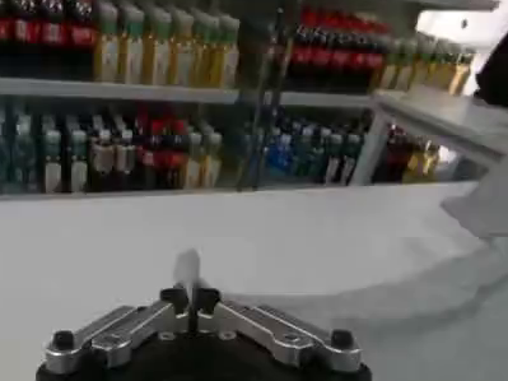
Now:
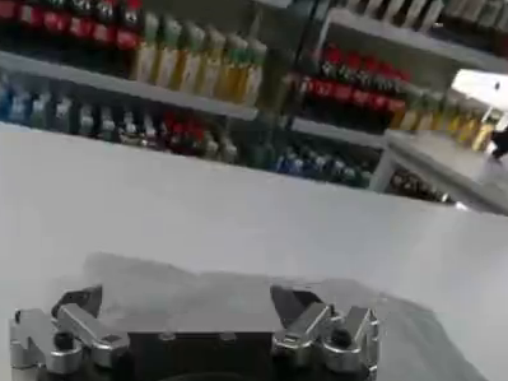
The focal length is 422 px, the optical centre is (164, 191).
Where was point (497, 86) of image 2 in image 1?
[464, 23]
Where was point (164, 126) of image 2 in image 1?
[139, 124]
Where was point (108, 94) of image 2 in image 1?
[72, 102]
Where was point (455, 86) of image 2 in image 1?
[420, 29]
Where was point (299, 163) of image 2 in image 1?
[287, 139]
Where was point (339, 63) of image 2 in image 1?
[315, 25]
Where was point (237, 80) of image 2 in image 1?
[211, 62]
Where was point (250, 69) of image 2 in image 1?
[224, 47]
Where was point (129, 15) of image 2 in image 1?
[82, 8]
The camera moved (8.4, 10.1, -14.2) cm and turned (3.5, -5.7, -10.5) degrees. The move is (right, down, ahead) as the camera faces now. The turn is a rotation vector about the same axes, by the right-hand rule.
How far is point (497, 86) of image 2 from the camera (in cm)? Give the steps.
Match in image 1: (464, 23)
Lens distortion: small
With the camera's turn undone = (464, 23) rotated by (-3.5, 5.7, 10.5) degrees = (551, 104)
Parallax in x = 551 - 497 = 54 px
Pixels from centre = 551 - 164 = 387 px
Depth = (focal length × move right - pixels from centre × move ahead) / parallax = (422 × 8.4 - 387 × (-14.2)) / 54 = (3544.8 - (-5495.4)) / 54 = 9040.2 / 54 = 167.4 cm
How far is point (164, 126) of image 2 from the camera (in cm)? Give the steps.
Match in image 1: (139, 124)
Lens distortion: small
With the camera's turn undone = (139, 124) rotated by (-3.5, 5.7, 10.5) degrees = (191, 150)
Parallax in x = 191 - 164 = 27 px
Pixels from centre = 191 - 164 = 27 px
Depth = (focal length × move right - pixels from centre × move ahead) / parallax = (422 × 8.4 - 27 × (-14.2)) / 27 = (3544.8 - (-383.4)) / 27 = 3928.2 / 27 = 145.5 cm
